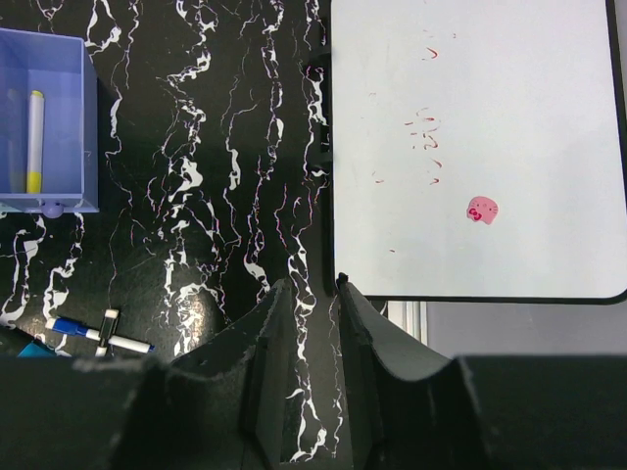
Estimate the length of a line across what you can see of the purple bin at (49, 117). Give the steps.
Actual size ≈ 18.3 cm
Opposite edges: (49, 34), (49, 216)
Size in the image = 216 - 34 = 182 px
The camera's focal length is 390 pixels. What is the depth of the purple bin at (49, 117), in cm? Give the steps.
Depth = focal length × actual size / size in the image = 390 × 18.3 / 182 = 39.2 cm
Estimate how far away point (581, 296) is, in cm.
31.7
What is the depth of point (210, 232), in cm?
46.7
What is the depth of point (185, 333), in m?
0.447
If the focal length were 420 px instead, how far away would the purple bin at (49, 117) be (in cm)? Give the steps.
Depth = focal length × actual size / size in the image = 420 × 18.3 / 182 = 42.2 cm
